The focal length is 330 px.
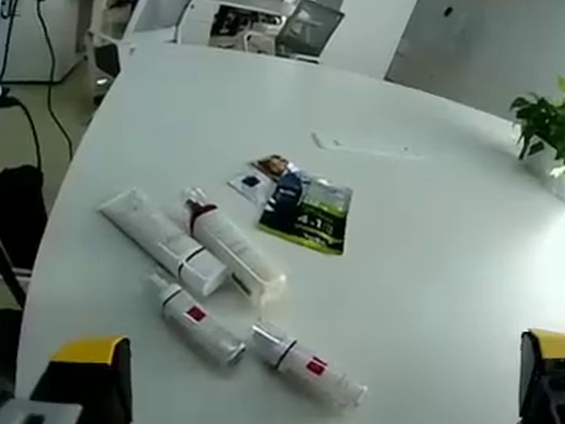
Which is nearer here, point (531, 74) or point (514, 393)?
point (514, 393)

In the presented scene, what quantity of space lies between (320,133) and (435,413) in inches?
22.23

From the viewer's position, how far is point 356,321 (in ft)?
1.152

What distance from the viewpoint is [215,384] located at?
26.7 centimetres

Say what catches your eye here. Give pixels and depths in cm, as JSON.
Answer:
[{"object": "round white table", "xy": [479, 266], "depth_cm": 46.8}, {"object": "glossy green leaflet", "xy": [304, 215], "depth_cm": 46.7}]

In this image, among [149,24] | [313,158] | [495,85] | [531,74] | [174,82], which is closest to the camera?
[313,158]

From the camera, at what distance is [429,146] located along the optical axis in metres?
0.801

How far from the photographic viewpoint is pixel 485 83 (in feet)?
7.978

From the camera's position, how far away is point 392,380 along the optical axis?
299 mm

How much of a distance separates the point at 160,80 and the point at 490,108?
2817 millimetres

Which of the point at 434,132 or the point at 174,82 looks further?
the point at 434,132

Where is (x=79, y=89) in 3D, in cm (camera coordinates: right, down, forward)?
(-160.1, -87.9, 206.0)

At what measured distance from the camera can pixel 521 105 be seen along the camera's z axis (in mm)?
901

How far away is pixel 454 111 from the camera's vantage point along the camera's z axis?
119.2 cm

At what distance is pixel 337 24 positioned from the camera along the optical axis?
6.297ft

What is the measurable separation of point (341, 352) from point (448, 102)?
134.3 centimetres

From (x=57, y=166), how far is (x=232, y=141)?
1440mm

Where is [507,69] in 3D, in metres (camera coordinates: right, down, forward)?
(1.942, -1.236, 2.188)
